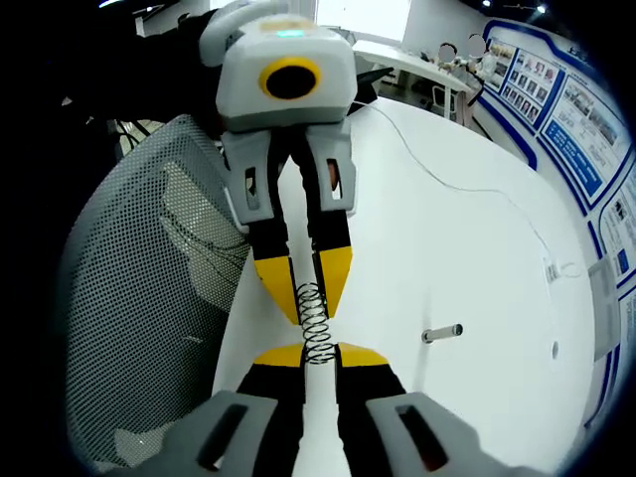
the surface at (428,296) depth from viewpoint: 22.9 cm
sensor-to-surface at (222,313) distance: 22.6 cm
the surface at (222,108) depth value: 8.5 cm
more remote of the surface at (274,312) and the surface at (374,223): the surface at (374,223)
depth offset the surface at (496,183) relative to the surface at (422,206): 7.2 cm
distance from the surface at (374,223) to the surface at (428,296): 12.0 cm
